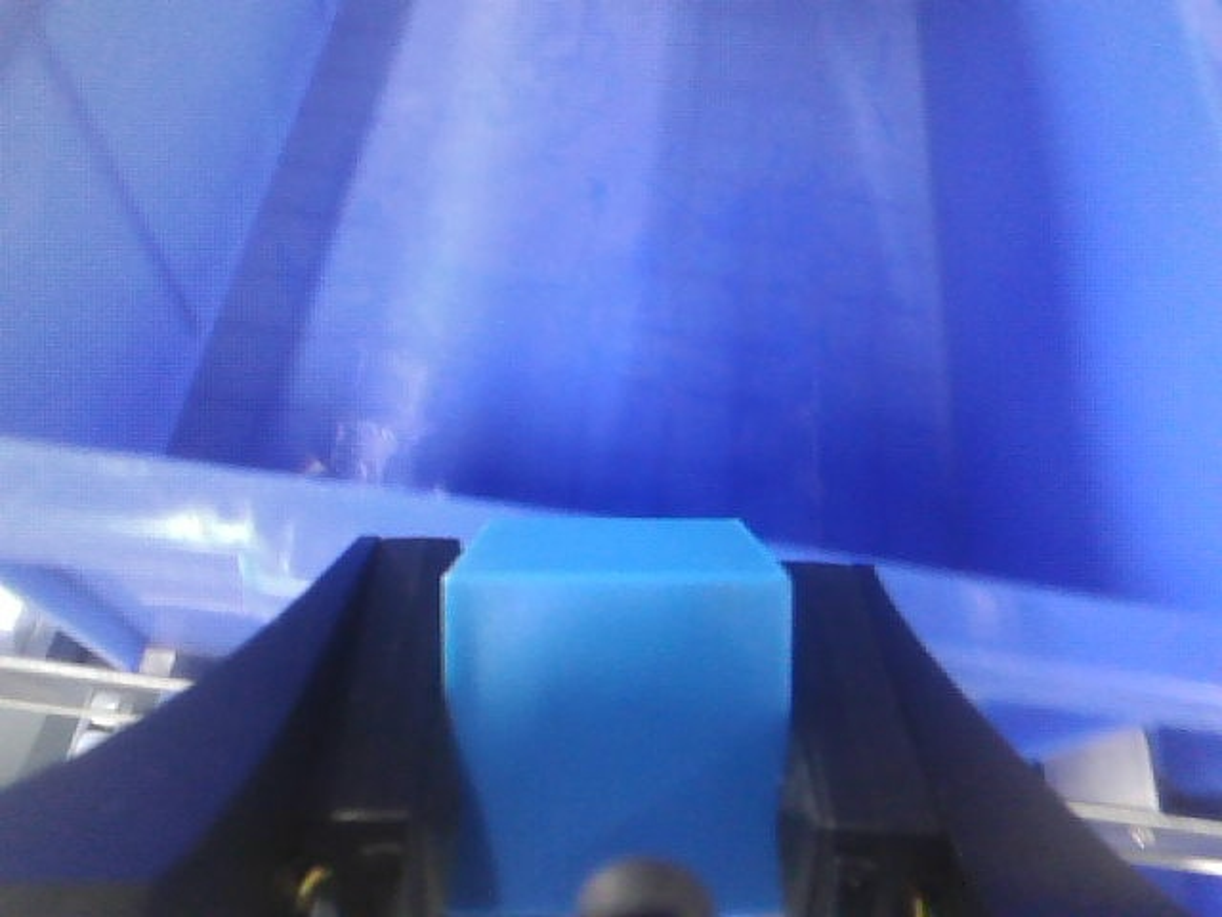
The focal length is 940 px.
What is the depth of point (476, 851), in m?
0.092
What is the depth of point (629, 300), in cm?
41.3
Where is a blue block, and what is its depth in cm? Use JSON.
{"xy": [617, 648], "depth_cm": 9.0}
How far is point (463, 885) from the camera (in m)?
0.092
